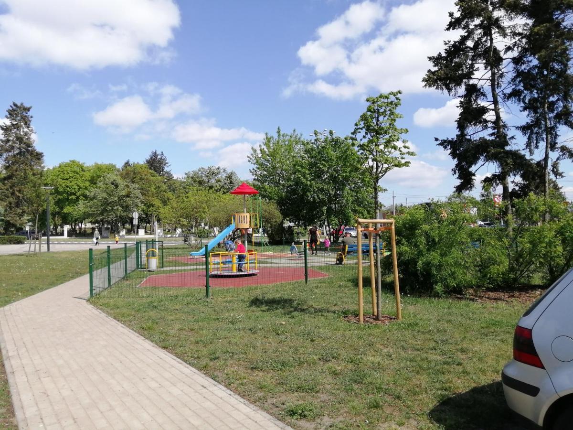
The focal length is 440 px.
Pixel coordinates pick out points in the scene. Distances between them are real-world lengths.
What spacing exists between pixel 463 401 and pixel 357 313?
163 inches

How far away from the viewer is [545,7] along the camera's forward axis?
21.6 m

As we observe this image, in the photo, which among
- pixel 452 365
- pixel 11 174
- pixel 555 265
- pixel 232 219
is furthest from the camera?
pixel 11 174

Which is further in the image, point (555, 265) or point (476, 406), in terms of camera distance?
point (555, 265)

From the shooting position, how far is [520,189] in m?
24.1

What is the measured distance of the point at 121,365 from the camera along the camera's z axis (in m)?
5.88

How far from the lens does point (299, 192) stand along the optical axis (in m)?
35.3

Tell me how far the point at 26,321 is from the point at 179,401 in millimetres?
6019

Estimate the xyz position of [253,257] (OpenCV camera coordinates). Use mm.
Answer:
(-1700, 2189, 22531)

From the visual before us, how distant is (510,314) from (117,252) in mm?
12631

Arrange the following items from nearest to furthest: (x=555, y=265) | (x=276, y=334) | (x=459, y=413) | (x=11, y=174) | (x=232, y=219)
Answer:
(x=459, y=413), (x=276, y=334), (x=555, y=265), (x=232, y=219), (x=11, y=174)

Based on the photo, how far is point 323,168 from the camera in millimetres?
34781

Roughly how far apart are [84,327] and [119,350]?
6.84ft

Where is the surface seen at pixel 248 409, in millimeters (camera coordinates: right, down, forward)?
(-370, 1897, 4289)

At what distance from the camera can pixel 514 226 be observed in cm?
1045

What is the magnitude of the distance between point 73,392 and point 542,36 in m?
24.6

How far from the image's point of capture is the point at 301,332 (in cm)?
704

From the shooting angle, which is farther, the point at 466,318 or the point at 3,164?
the point at 3,164

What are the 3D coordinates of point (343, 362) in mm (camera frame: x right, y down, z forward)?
(713, 1863, 5547)

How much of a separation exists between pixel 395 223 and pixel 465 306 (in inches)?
105

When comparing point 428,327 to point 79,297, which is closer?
point 428,327

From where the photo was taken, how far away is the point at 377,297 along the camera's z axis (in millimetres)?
7891

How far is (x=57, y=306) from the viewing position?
34.5ft
